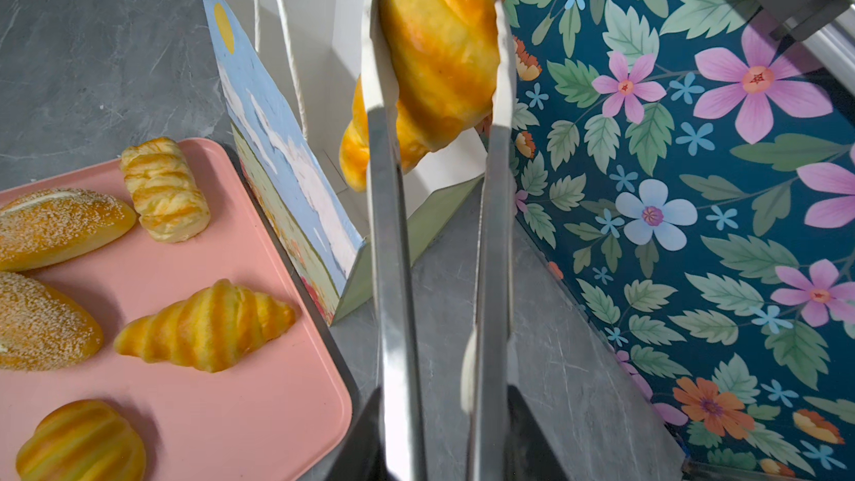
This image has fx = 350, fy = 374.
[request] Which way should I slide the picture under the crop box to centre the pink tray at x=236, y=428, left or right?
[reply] right
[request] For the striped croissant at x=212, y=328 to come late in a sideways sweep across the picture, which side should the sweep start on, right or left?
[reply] right
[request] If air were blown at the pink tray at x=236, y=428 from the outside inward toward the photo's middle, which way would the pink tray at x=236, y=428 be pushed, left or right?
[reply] right
